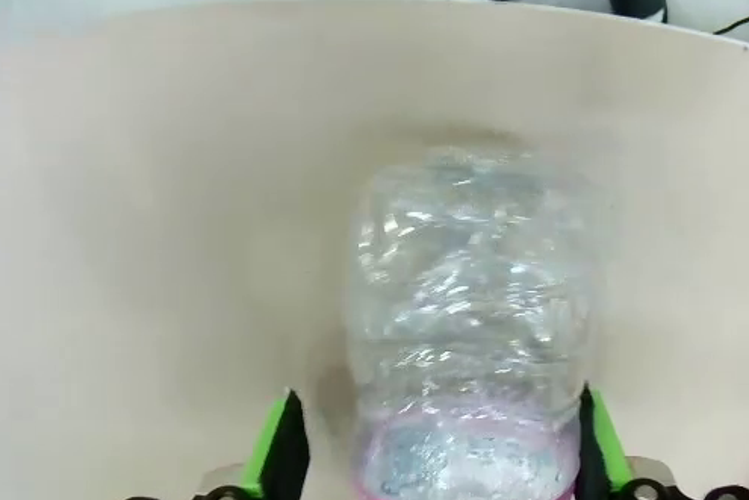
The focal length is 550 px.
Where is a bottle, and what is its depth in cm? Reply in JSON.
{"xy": [469, 288], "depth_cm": 11.8}
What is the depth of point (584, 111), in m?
0.127
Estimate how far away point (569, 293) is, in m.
0.121
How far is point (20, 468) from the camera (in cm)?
16.7
